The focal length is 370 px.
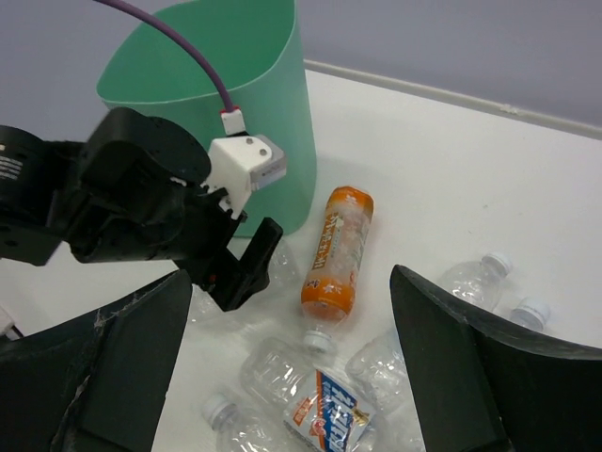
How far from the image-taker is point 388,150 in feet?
2.010

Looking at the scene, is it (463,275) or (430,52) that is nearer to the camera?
(463,275)

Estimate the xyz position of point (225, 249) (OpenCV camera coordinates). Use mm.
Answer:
(-73, 19, 351)

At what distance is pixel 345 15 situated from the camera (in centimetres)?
68.4

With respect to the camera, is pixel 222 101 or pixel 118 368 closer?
pixel 118 368

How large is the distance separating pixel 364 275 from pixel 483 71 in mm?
405

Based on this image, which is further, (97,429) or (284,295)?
(284,295)

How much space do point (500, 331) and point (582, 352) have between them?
0.018m

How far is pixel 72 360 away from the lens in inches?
2.94

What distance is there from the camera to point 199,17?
479 mm

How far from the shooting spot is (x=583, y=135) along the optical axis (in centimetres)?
56.4

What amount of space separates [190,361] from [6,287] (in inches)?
14.40

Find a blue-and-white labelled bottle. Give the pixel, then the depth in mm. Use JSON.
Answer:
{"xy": [324, 410], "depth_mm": 346}

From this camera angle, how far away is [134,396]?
101 mm

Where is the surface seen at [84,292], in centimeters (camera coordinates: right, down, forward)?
(-33.1, 9.6, 55.8)

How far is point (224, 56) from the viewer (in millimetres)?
514

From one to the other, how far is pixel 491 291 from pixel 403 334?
33.3cm

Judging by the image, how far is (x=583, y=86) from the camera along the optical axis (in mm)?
538
